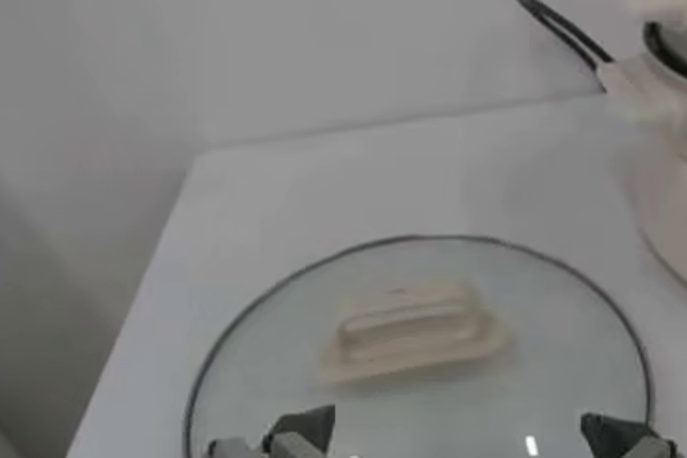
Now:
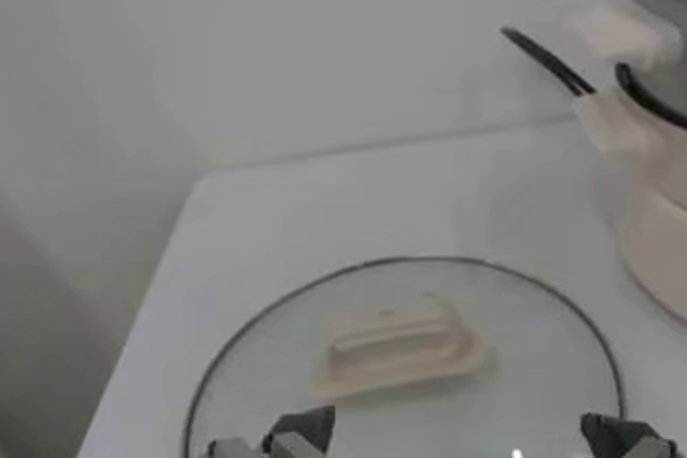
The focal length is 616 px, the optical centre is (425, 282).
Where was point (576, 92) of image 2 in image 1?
[593, 63]
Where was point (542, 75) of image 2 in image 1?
[558, 47]
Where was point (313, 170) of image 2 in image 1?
[319, 146]
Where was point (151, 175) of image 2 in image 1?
[150, 151]
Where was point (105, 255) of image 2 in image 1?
[103, 235]
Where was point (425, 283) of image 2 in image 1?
[437, 263]
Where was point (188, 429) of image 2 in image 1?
[190, 412]
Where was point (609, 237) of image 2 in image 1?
[631, 215]
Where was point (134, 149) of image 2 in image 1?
[133, 124]
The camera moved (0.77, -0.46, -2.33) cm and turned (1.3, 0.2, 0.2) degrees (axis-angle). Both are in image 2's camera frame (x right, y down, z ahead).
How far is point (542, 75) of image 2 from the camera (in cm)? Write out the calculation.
Match in image 1: (558, 47)
Lens distortion: small
With the camera's turn undone = (558, 47) rotated by (-1.3, -0.2, -0.2) degrees = (554, 63)
Shift in x = 554 - 542 = 12 px
Pixels from centre = 554 - 425 = 129 px
Depth = (focal length × move right - pixels from centre × move ahead) / shift = (616 × 0.77 - 129 × (-2.33)) / 12 = (474.32 - (-300.57)) / 12 = 774.89 / 12 = 64.6 cm
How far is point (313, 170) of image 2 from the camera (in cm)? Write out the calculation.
Match in image 1: (319, 146)
Lens distortion: small
With the camera's turn undone = (319, 146) rotated by (-1.3, -0.2, -0.2) degrees = (317, 161)
Shift in y = 161 - 170 = -9 px, too small to triangulate
Depth ≈ 65.7 cm
